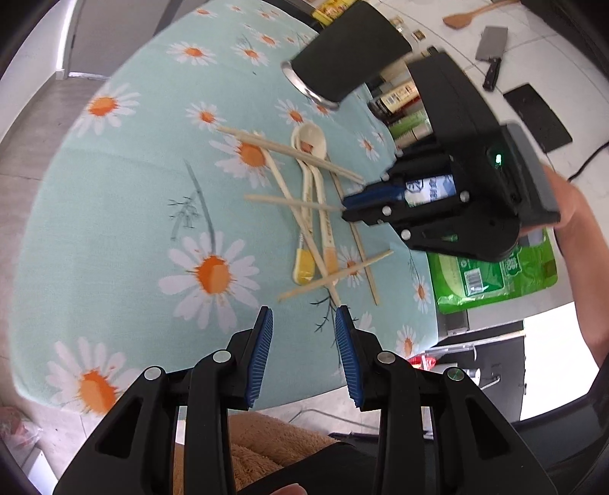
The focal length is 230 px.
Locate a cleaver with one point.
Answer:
[491,50]

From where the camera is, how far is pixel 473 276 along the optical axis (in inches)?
12.23

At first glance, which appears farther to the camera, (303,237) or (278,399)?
(303,237)

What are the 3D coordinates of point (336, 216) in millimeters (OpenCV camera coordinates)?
(30, -37, 226)

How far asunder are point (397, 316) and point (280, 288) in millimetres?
160

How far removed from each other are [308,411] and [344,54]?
1404 millimetres

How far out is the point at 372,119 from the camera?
0.429m

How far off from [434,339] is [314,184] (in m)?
0.291

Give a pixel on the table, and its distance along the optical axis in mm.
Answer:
(113,213), 98 mm

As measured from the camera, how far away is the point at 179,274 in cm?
11.7

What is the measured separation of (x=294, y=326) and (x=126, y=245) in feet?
0.392

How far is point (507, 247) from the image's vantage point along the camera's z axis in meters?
0.099

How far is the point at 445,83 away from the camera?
0.067 m

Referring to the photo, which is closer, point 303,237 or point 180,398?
point 180,398

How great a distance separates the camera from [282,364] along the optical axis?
0.142 meters

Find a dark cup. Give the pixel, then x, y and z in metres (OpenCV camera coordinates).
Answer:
(342, 61), at (0.049, -0.253, 0.228)

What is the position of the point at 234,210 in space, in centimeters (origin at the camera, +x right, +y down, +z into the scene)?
(-4.8, -3.0, 15.3)

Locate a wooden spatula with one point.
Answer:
(468, 15)

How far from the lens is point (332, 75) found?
25.0cm

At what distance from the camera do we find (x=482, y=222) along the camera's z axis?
114mm

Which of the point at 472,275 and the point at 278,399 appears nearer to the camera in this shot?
the point at 278,399
